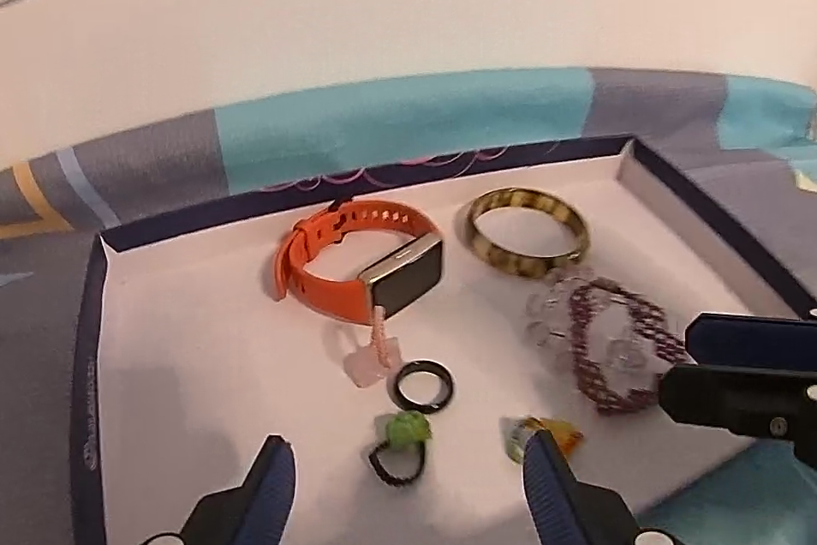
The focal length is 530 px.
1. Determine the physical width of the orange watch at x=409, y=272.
Width-wise, the orange watch at x=409, y=272 comes in at 7.0 cm.
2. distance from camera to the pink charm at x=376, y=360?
The picture puts the pink charm at x=376, y=360 at a depth of 19.6 cm.
